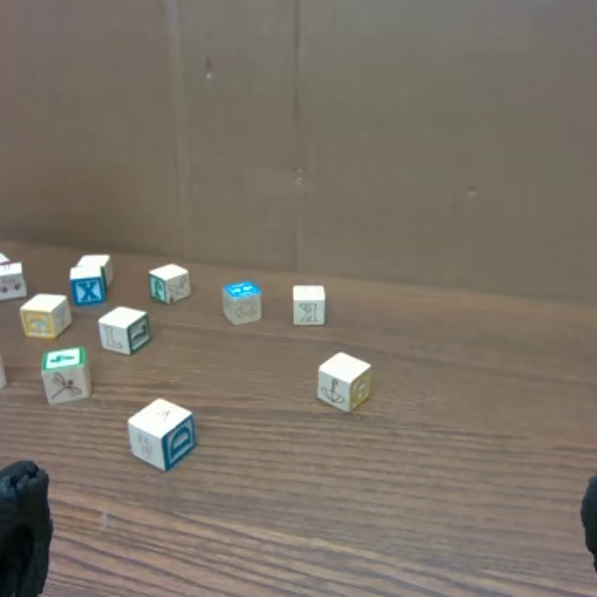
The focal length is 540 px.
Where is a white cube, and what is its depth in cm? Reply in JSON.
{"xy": [342, 372], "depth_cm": 40.6}
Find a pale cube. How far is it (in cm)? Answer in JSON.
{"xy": [65, 367], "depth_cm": 40.1}
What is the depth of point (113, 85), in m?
0.61
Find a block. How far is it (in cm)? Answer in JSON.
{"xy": [161, 430], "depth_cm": 34.1}
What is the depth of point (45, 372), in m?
0.40
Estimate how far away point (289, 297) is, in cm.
58.9
